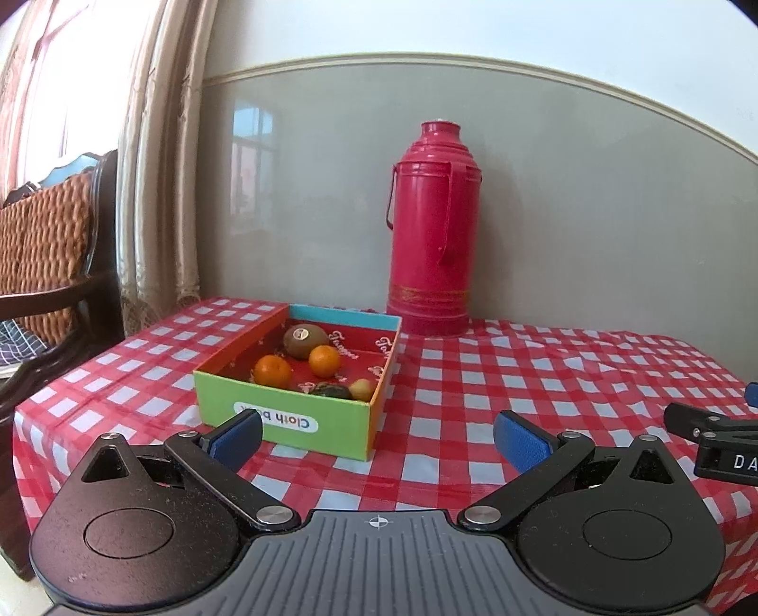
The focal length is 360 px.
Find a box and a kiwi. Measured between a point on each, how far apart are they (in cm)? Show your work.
Box: pixel (335, 426), depth ~ 27.8 cm
Kiwi: pixel (301, 339), depth ~ 45.0 cm
Difference across the image ~ 9.2 cm
Depth difference = 45.0 - 27.8 = 17.2 cm
Distance = sqrt(difference across the image**2 + depth difference**2) = sqrt(9.2**2 + 17.2**2) = 19.5 cm
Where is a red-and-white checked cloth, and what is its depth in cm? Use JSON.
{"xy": [604, 385], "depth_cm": 42.8}
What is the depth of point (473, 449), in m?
0.309
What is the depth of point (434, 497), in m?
0.248
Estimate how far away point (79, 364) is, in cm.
62.0
